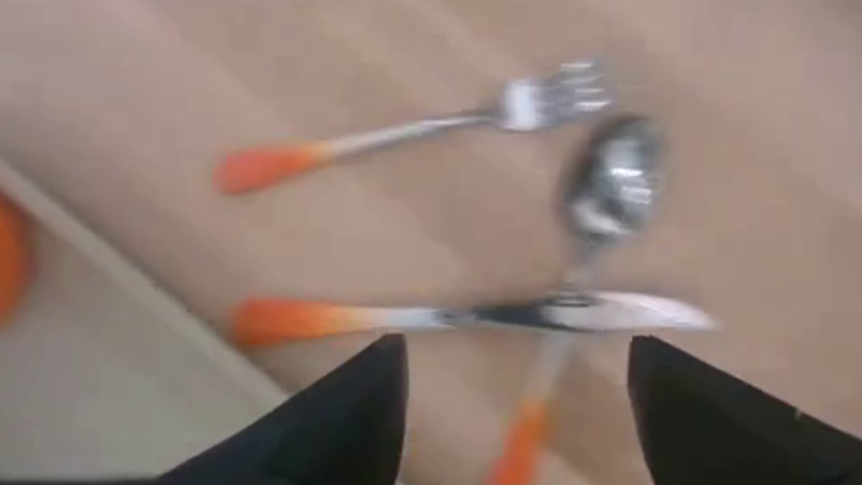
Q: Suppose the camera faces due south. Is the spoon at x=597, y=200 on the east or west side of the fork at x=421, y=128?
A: West.
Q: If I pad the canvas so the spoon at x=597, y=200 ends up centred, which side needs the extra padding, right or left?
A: Right.
